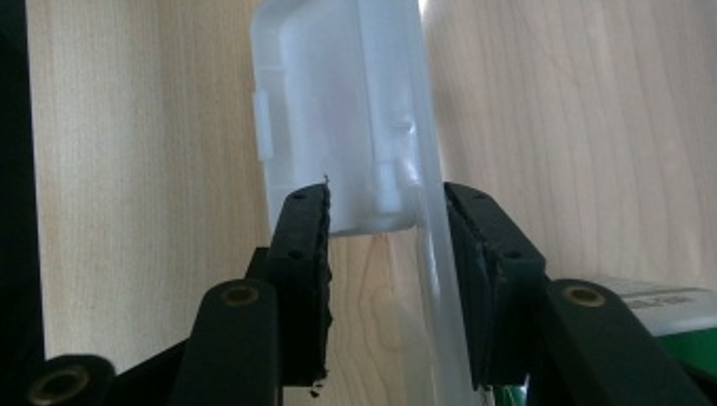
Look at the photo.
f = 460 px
- depth to point (388, 170) (mm): 72
- point (37, 91) vs point (453, 324) nearer: point (453, 324)
- distance between point (37, 91) and point (49, 123) (mm): 14
- closest between point (445, 267) and point (390, 383): point (445, 267)
- depth reading for point (45, 98) (mm): 178
- point (49, 123) range from camera (mm): 177
